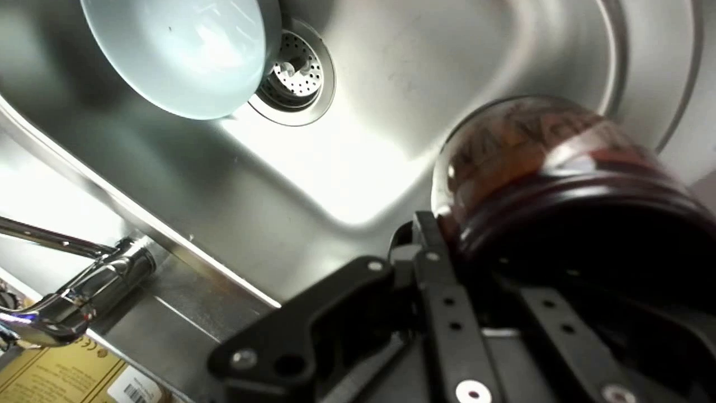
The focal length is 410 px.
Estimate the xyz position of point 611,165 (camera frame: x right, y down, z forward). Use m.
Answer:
(0.073, -0.011, 0.120)

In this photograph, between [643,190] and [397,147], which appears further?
[397,147]

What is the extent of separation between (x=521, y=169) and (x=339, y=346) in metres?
0.075

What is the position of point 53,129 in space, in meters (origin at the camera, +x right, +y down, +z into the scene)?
(-0.283, -0.068, 0.379)

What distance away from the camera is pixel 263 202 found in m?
0.465

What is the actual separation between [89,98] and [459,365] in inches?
18.52

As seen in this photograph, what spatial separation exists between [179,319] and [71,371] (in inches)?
8.49

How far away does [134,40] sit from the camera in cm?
41.9

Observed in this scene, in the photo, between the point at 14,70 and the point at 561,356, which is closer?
the point at 561,356

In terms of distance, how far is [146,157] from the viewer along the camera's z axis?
43.3cm

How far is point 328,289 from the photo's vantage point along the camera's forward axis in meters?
0.109

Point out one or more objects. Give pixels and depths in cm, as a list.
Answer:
- pale bowl (184, 56): 44.1 cm
- cup (537, 146): 13.4 cm

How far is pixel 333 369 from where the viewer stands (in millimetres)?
104

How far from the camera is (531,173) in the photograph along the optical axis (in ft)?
0.405

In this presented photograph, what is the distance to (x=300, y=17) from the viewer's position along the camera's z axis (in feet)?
1.274

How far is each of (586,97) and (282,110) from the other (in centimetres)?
29.4

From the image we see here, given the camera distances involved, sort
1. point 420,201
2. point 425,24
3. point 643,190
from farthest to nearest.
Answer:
1. point 420,201
2. point 425,24
3. point 643,190

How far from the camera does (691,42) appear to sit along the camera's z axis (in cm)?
28.0
